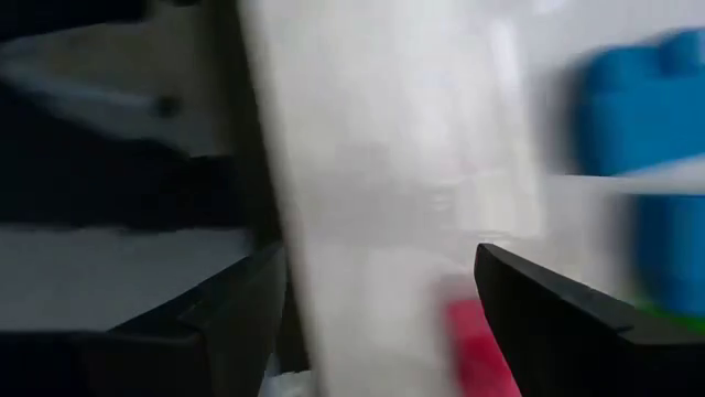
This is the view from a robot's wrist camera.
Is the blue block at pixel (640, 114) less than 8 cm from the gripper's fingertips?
No

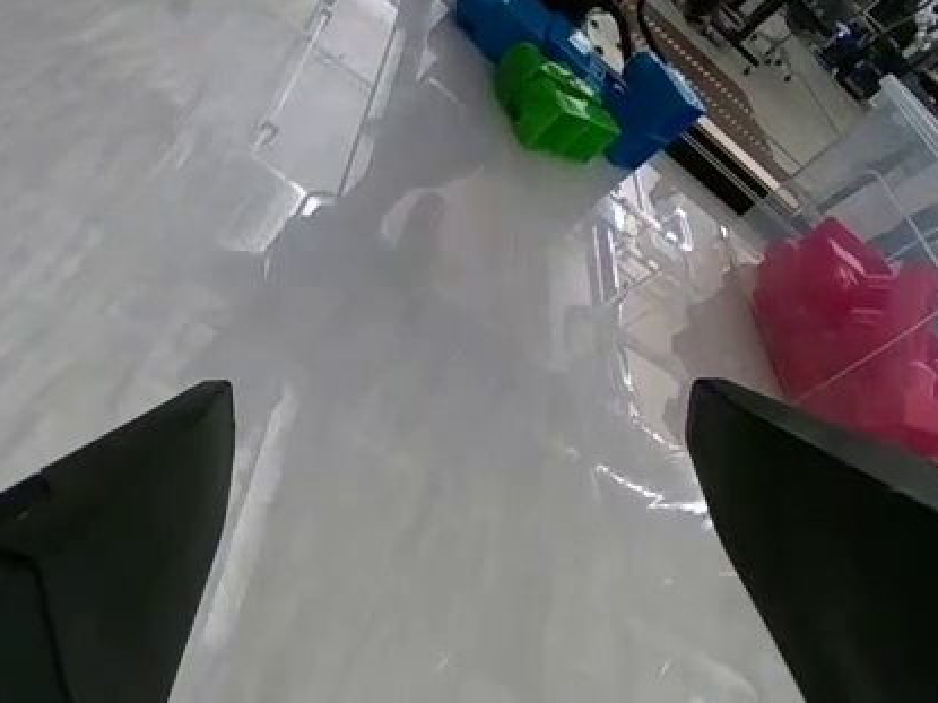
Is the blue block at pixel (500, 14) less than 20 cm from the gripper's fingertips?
No

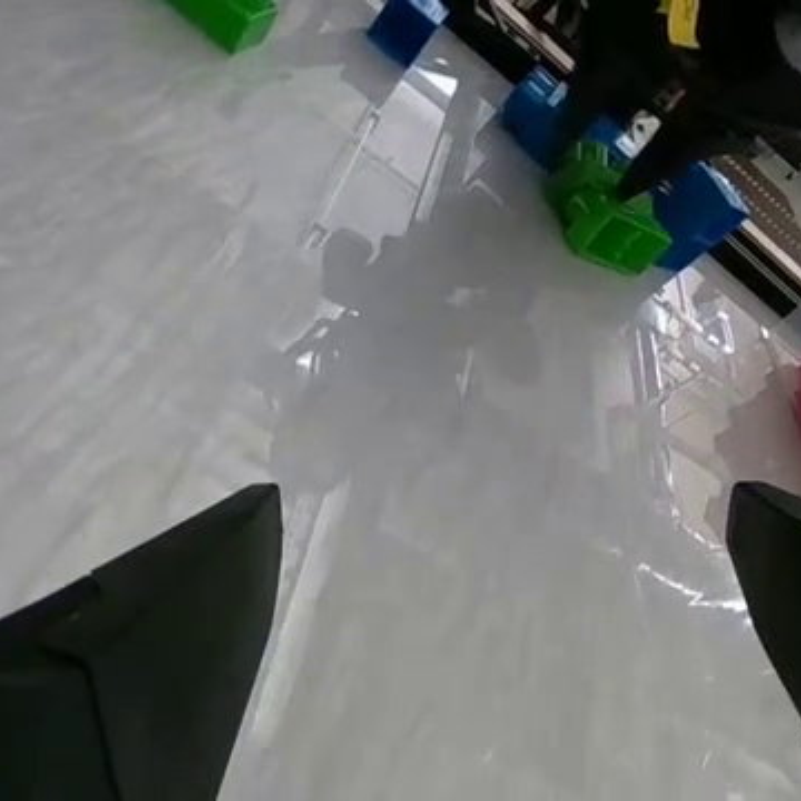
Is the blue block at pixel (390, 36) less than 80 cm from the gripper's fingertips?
Yes

